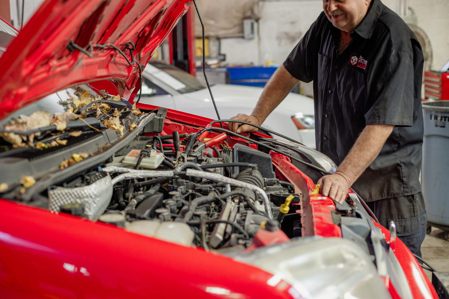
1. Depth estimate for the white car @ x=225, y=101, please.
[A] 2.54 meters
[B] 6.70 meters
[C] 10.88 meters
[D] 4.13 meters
[D] 4.13 meters
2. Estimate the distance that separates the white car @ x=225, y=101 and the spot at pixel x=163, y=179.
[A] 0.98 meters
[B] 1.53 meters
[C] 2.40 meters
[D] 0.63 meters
[C] 2.40 meters
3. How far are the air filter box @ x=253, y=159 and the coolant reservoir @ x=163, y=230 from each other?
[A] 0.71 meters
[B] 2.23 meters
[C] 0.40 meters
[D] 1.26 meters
[A] 0.71 meters
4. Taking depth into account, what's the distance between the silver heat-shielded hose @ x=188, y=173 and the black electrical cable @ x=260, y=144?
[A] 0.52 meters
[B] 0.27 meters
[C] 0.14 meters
[A] 0.52 meters
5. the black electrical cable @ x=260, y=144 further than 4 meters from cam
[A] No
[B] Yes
[A] No
